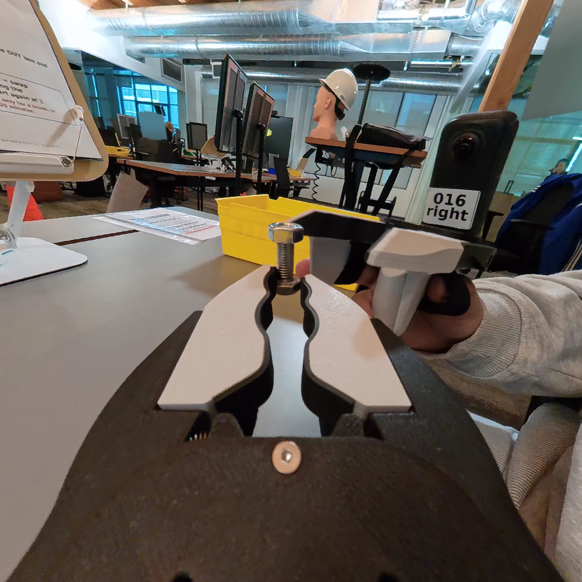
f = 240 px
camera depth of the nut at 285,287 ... 5.3 in
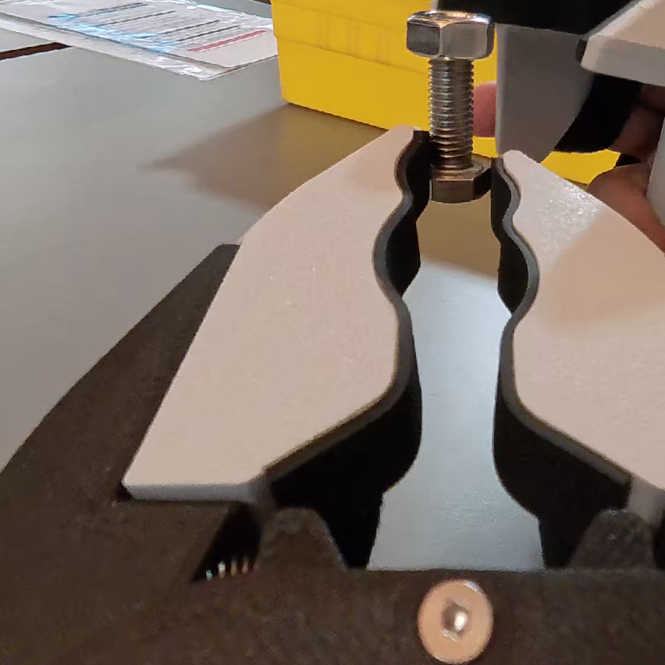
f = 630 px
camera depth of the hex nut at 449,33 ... 4.4 in
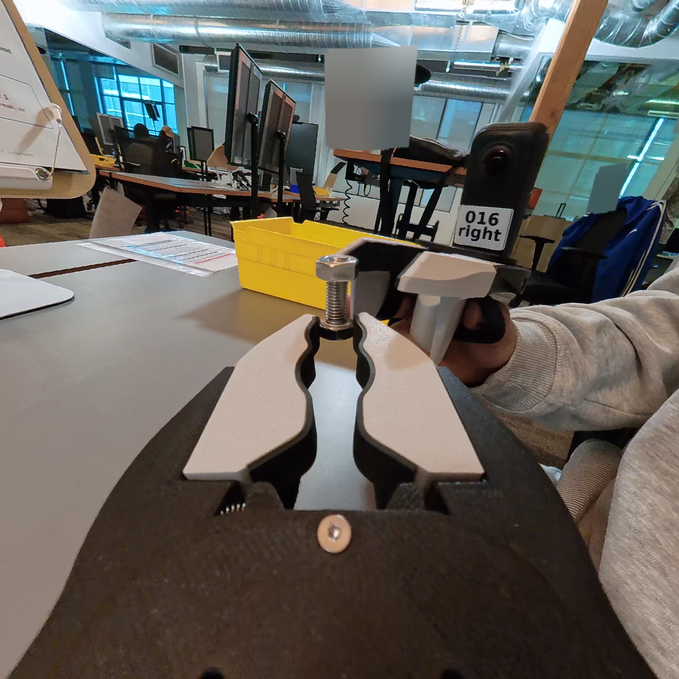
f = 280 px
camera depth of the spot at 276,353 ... 4.0 in
